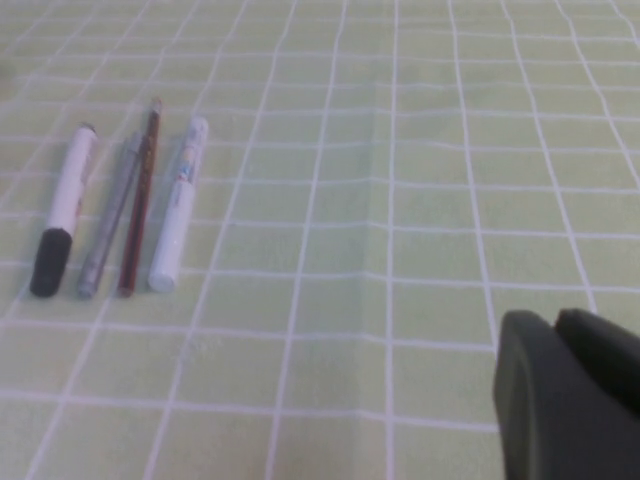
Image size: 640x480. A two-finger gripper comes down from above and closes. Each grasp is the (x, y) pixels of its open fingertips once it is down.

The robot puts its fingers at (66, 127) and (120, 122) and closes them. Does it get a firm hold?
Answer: No

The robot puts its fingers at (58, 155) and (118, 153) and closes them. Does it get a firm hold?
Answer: No

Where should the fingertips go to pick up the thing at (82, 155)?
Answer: [[39, 209], [102, 202]]

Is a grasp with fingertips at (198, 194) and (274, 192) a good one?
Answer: No

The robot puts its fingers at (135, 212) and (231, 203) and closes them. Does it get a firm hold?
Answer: Yes

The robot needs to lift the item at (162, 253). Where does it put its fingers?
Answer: [[157, 199], [214, 196]]

